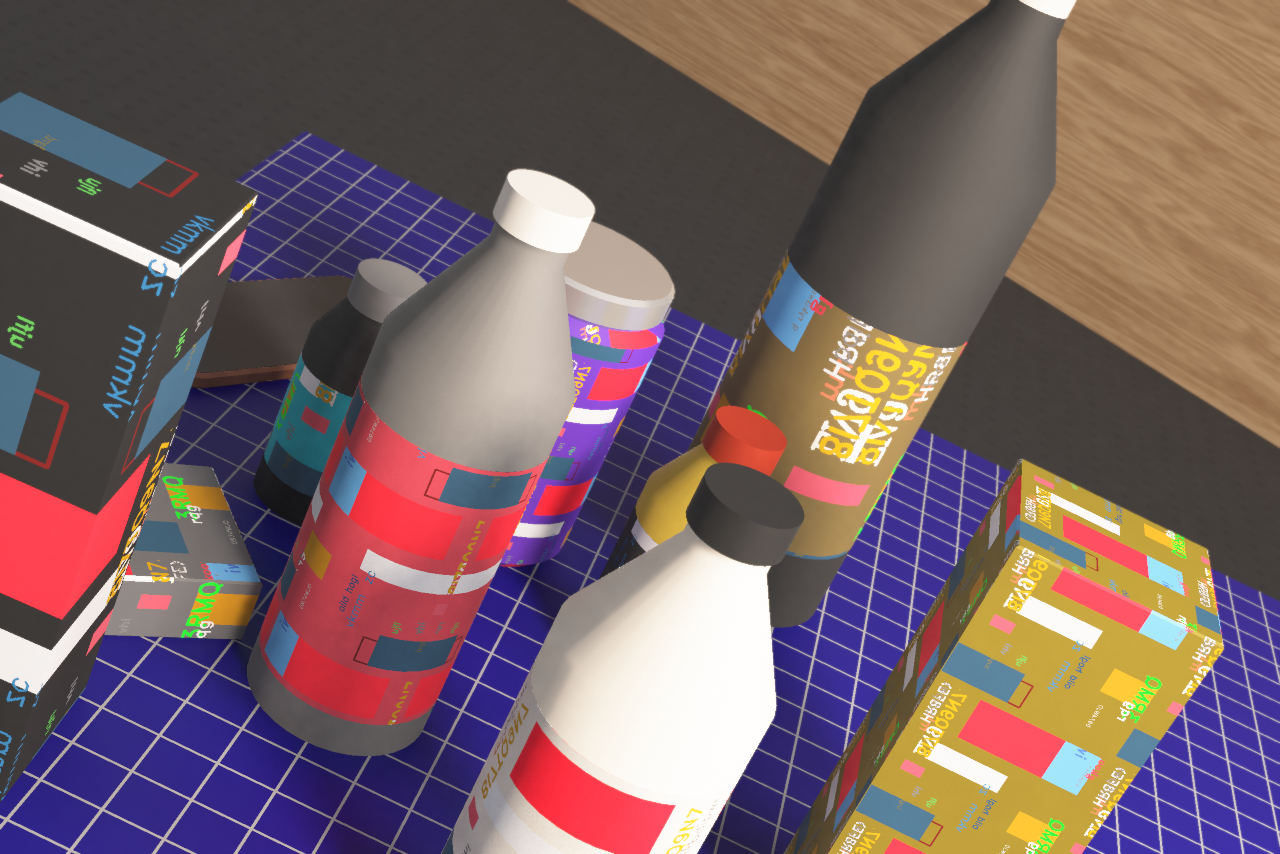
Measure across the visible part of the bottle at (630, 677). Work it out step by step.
Actual span ≈ 6.6 cm
Edges: (547, 636), (759, 740)
Span in the image = √((759 − 547)² + (740 − 636)²) = 236 px
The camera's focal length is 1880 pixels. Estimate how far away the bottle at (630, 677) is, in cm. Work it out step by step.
Depth = focal length × actual span / span in the image = 1880 × 6.6 / 236 = 52.6 cm
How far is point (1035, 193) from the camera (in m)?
0.765
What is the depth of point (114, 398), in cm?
51.3
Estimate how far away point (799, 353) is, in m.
0.799
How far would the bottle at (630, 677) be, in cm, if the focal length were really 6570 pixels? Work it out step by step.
Depth = focal length × actual span / span in the image = 6570 × 6.6 / 236 = 183.7 cm
